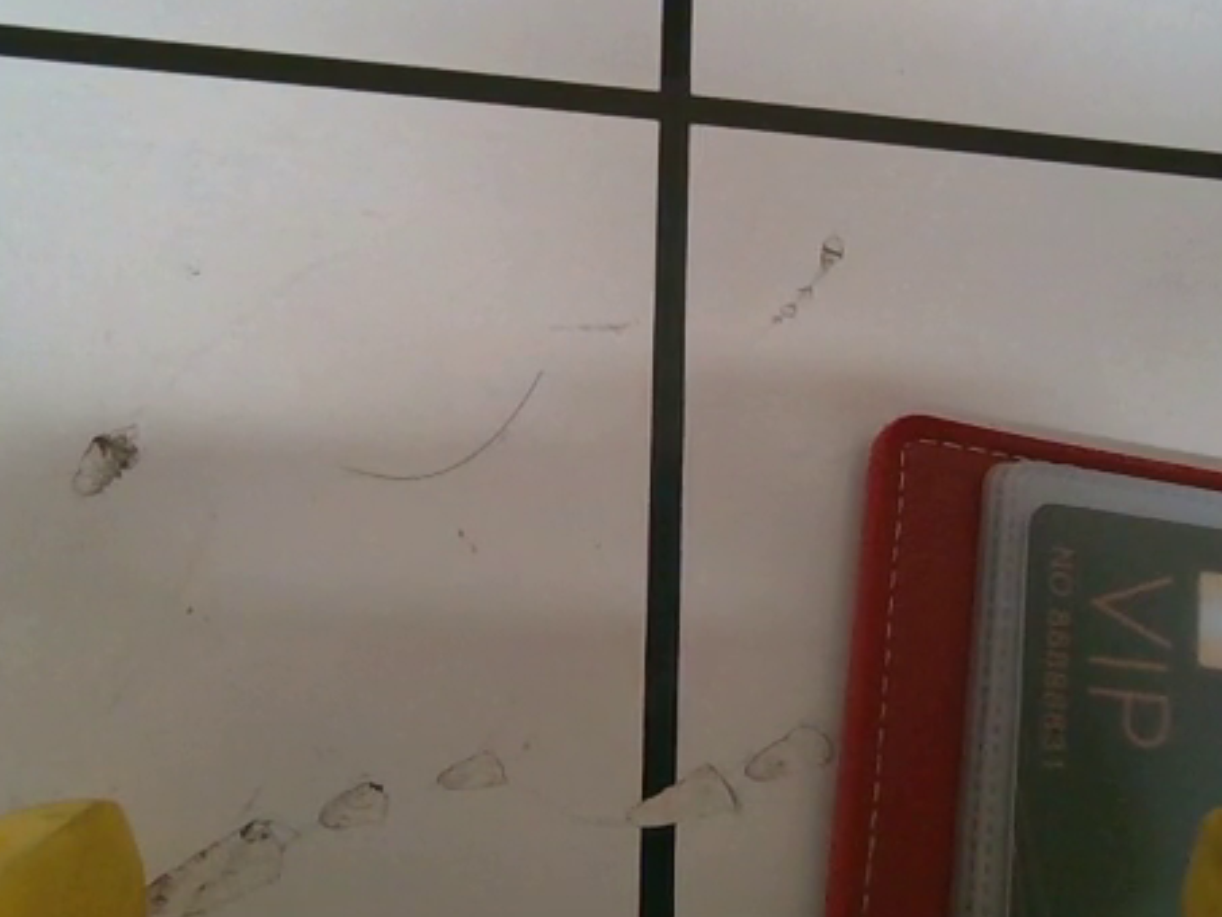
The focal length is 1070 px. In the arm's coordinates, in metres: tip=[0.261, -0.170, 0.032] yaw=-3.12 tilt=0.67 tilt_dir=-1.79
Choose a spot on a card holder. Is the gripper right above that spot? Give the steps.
Card holder: pixel (910, 737)
Where the gripper would land: (618, 820)
Offset right in the picture ≈ 0.031 m
Offset up in the picture ≈ 0.009 m
Picture right, in the arm's axes = (cos(yaw), sin(yaw)) = (cos(-3.12), sin(-3.12)) = (-1.000, -0.022)
Picture up, in the arm's axes = (-sin(yaw), cos(yaw)) = (0.022, -1.000)
Move = offset right * picture right + offset up * picture up = 0.031 * (-1.000, -0.022) + 0.009 * (0.022, -1.000) = (-0.031, -0.010) m
New position = tip + move = (0.261, -0.170) + (-0.031, -0.010) = (0.230, -0.180) m
Distance to move = sqrt((-0.031)^2 + (-0.010)^2) = 0.033 m
Lined up (within 0.02 m)? 0.033 >= 0.02, so no
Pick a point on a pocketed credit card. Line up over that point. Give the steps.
Pocketed credit card: pixel (1220, 710)
Where the gripper would land: (618, 820)
Offset right in the picture ≈ 0.067 m
Offset up in the picture ≈ 0.012 m
Picture right, in the arm's axes = (cos(yaw), sin(yaw)) = (cos(-3.12), sin(-3.12)) = (-1.000, -0.022)
Picture up, in the arm's axes = (-sin(yaw), cos(yaw)) = (0.022, -1.000)
Move = offset right * picture right + offset up * picture up = 0.067 * (-1.000, -0.022) + 0.012 * (0.022, -1.000) = (-0.067, -0.013) m
New position = tip + move = (0.261, -0.170) + (-0.067, -0.013) = (0.194, -0.183) m
Distance to move = sqrt((-0.067)^2 + (-0.013)^2) = 0.068 m
Lined up to begin with (within 0.02 m)? 0.068 >= 0.02, so no
